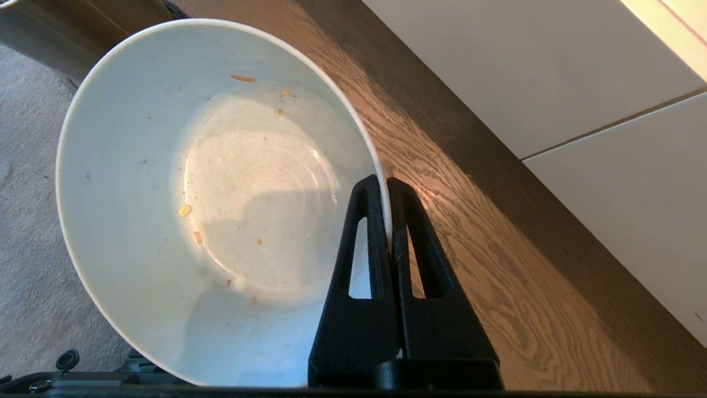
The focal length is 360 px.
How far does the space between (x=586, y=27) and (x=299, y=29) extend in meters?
0.523

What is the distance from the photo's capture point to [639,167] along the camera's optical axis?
1.152 feet

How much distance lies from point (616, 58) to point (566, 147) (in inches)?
5.82

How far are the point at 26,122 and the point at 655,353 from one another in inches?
48.09

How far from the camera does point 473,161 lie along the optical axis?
25.40 inches

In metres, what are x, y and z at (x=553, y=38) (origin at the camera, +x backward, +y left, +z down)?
(-0.319, -0.181, -0.148)

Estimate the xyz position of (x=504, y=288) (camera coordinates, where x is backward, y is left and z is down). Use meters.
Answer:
(-0.630, -0.267, 0.152)

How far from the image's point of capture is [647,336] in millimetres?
622

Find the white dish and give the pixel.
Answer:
(166,194)

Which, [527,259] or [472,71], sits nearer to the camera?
[472,71]

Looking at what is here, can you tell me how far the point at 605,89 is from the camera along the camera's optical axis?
0.316m

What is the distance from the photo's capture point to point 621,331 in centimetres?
62.4

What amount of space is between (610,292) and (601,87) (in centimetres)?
47.2

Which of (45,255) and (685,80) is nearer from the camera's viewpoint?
(685,80)

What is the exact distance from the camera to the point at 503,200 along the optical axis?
0.639 m

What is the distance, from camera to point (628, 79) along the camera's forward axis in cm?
29.0

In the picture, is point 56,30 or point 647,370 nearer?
point 56,30

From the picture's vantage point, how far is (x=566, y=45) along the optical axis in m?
0.313
